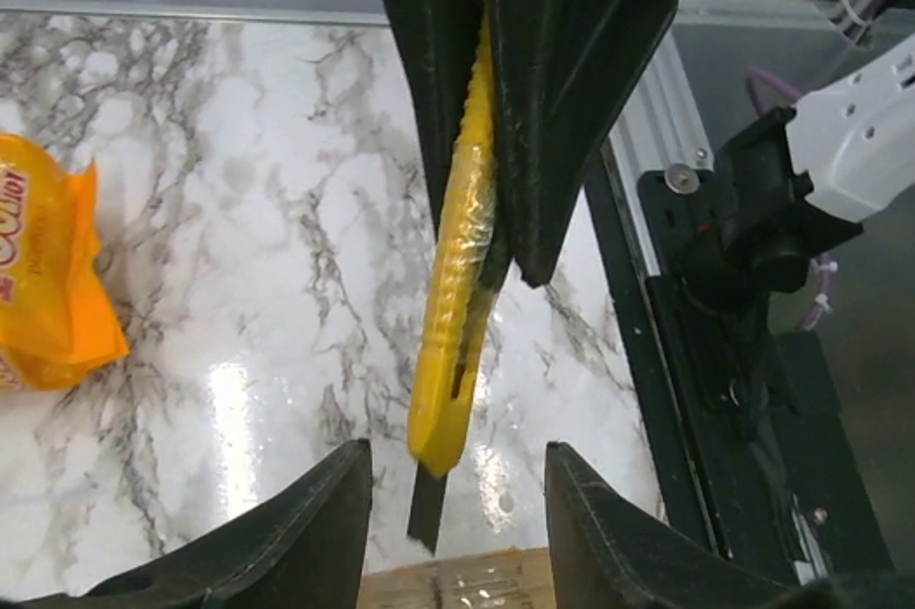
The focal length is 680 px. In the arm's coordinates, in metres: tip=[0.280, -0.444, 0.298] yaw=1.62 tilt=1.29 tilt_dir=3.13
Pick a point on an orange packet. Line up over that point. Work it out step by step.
Orange packet: at (18, 310)
Where the gripper would land: (453, 462)
Gap right in the picture ~ -0.194 m
Gap up in the picture ~ 0.123 m
Picture right, in the arm's axes = (cos(yaw), sin(yaw)) = (cos(1.62), sin(1.62)) = (-0.049, 0.999)
Picture up, in the arm's axes = (-sin(yaw), cos(yaw)) = (-0.999, -0.049)
Move = gap right * picture right + gap up * picture up = -0.194 * (-0.049, 0.999) + 0.123 * (-0.999, -0.049) = (-0.113, -0.200) m
New position = tip + move = (0.280, -0.444) + (-0.113, -0.200) = (0.167, -0.644) m
Distance to move = sqrt((-0.113)**2 + (-0.200)**2) = 0.230 m
Lined up before the move (within 0.02 m)? 0.230 >= 0.02, so no
